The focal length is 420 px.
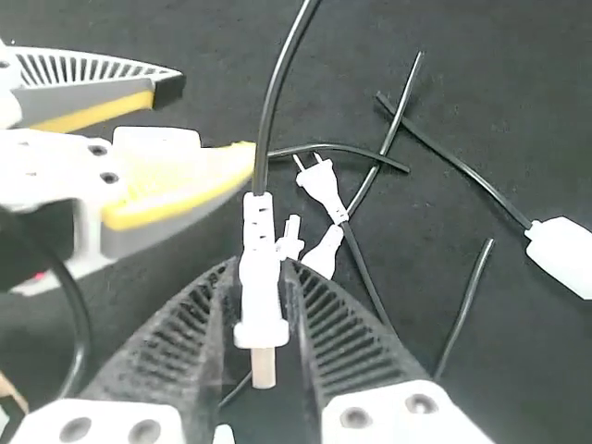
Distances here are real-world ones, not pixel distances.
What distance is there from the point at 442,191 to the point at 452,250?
39 mm

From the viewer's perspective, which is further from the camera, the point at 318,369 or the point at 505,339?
the point at 505,339

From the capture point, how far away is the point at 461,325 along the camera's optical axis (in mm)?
246

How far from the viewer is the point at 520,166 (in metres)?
0.281

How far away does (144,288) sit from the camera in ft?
0.794

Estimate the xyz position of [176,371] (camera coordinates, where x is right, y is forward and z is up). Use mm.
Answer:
(-23, 86, -32)

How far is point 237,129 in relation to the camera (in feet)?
0.899

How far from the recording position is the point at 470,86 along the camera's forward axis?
29.6cm

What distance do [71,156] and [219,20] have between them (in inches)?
8.44

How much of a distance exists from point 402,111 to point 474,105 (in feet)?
0.176

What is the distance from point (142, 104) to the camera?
0.170 meters

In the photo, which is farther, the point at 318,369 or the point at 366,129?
the point at 366,129

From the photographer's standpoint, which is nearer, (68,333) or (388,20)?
(68,333)

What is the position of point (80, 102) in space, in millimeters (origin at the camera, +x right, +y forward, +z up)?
(-75, 151, 40)

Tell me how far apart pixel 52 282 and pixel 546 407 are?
0.853ft

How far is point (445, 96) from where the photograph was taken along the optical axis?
29.2cm

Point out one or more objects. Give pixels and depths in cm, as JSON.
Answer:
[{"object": "white plug", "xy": [254, 228], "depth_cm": 12.9}]

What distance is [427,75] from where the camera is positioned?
29.6 cm
